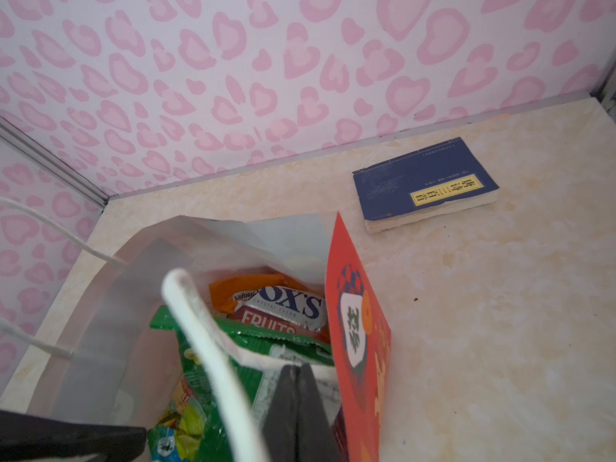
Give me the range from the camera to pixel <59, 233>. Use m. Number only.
0.696
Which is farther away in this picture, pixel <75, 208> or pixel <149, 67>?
pixel <75, 208>
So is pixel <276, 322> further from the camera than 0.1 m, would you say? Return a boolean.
True
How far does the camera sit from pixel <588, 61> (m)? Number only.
0.421
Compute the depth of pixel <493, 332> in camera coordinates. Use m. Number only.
0.312
